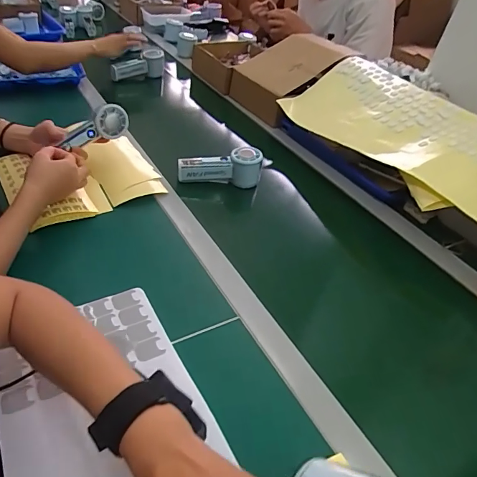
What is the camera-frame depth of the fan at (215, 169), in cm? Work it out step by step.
Opposite edges: (177, 165), (263, 165)
Real size across the view ≈ 15.8 cm
Size in the image = 263 − 177 = 86 px
Focal length ≈ 400 px
Depth = focal length × real size / size in the image = 400 × 15.8 / 86 = 73.5 cm
